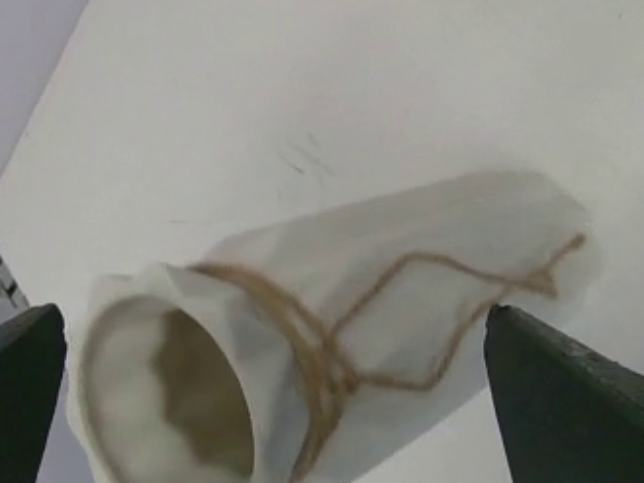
farther from camera: the point at (265, 176) or the point at (40, 394)?
point at (265, 176)

Next, the distance between the point at (441, 165) and the point at (265, 176). I need it in millimetres. Just the number.
118

Which is nearer in depth, the point at (590, 440) or the point at (441, 165)?
point at (590, 440)

How much distance separates the camera from the point at (233, 40)? I need it in millimetres. Just the number.
473

Depth estimate for the point at (183, 241), please. I need it in millimetres. Just the number.
509

